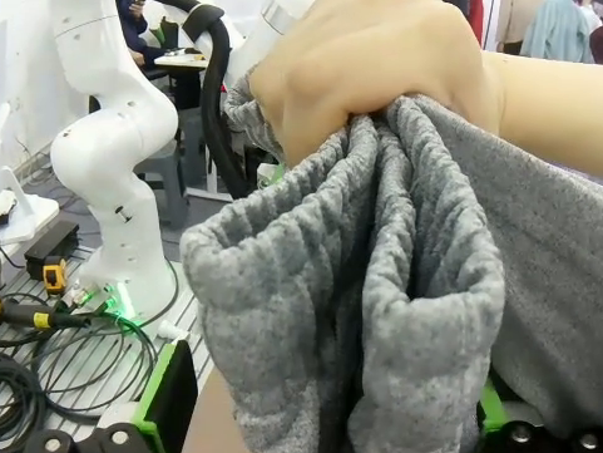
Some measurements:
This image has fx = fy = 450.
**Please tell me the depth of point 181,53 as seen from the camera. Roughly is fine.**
98 in from the camera.

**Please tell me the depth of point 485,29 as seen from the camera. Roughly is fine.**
147 in from the camera.

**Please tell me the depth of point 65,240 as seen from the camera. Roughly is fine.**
36 in from the camera.

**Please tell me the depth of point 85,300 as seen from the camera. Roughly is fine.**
30 in from the camera.

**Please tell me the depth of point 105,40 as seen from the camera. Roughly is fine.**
25 in from the camera.

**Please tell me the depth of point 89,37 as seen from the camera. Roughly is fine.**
24 in from the camera.

